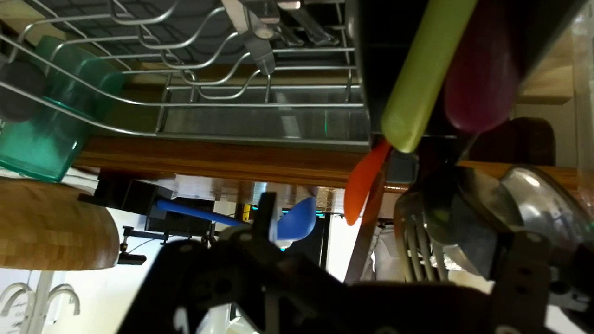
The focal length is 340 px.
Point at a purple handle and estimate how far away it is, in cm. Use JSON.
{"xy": [482, 79], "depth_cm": 10.6}
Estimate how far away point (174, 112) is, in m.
0.389
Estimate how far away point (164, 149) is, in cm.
39.7
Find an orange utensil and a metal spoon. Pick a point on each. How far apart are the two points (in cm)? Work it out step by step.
Orange utensil: at (364, 181), depth: about 20.0 cm
Metal spoon: at (540, 195), depth: about 14.0 cm
Difference across the image: about 6.1 cm
Depth difference = 20.0 - 14.0 = 6.0 cm
Total distance = sqrt(difference across the image^2 + depth difference^2) = sqrt(6.1^2 + 6.0^2) = 8.6 cm
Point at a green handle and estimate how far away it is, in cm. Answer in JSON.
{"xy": [427, 79], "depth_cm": 11.2}
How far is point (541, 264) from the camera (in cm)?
9.4
